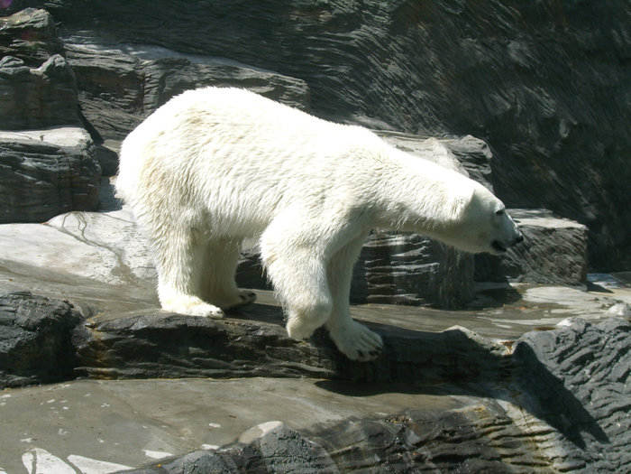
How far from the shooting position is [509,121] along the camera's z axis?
1229 centimetres

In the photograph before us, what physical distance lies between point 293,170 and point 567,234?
659 cm

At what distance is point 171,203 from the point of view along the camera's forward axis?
4.93 meters

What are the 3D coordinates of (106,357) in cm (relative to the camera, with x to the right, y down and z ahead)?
(-133, 77, 456)

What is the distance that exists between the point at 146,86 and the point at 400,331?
7.11 metres

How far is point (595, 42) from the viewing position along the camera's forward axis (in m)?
12.3

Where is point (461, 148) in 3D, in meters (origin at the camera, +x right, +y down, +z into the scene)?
(2.12, -1.28, 10.37)

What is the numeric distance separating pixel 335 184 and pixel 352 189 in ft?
0.36

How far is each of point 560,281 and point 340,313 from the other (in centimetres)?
615

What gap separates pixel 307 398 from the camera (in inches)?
175

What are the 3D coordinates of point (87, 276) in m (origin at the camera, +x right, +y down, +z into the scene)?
(-2.06, 0.36, 6.44)

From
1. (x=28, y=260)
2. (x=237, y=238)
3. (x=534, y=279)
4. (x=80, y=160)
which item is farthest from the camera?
(x=534, y=279)

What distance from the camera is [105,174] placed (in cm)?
978

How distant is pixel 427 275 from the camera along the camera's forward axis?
305 inches

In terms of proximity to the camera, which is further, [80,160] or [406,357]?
[80,160]

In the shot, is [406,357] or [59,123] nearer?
[406,357]

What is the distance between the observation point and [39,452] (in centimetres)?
338

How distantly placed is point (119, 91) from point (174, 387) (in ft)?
24.6

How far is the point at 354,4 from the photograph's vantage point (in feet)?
39.5

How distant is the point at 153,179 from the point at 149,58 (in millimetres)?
6794

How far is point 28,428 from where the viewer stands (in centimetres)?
364

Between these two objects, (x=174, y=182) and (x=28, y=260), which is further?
(x=28, y=260)

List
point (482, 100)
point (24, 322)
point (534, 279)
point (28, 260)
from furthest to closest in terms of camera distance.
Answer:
point (482, 100) → point (534, 279) → point (28, 260) → point (24, 322)
